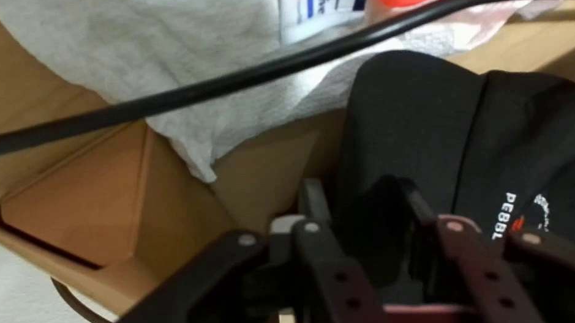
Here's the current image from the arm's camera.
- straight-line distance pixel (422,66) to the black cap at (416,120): 27 millimetres
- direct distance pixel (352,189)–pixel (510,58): 149 millimetres
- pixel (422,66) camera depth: 205 millimetres
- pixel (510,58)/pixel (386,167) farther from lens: pixel (510,58)
